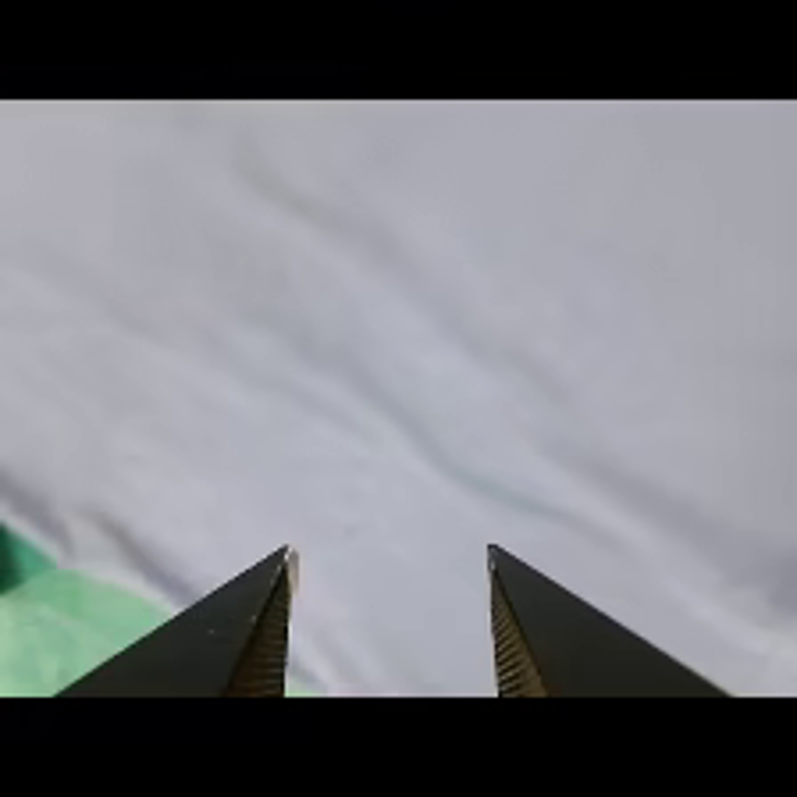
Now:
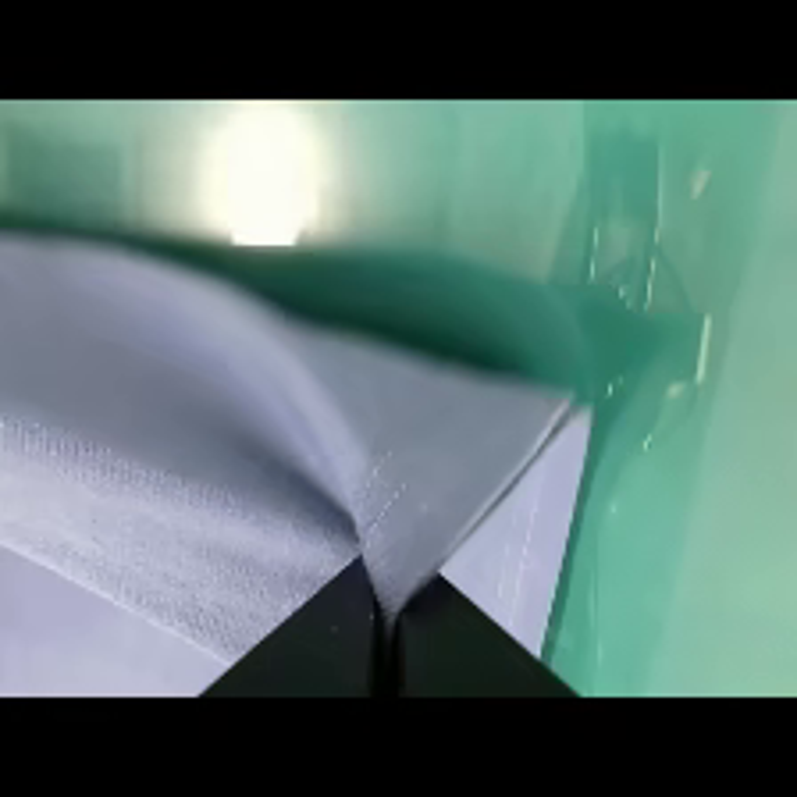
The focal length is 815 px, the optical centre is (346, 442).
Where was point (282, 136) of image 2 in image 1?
out of view
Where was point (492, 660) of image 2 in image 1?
on the gripper
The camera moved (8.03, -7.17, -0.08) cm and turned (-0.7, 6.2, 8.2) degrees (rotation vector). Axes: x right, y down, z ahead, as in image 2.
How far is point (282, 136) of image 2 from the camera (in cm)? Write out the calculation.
In image 1: out of view, so can't triangulate
Depth by eye ≈ 29.0 cm
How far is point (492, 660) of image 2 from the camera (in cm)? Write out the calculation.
In image 1: it moves with the camera, so can't triangulate
Depth by eye ≈ 11.6 cm
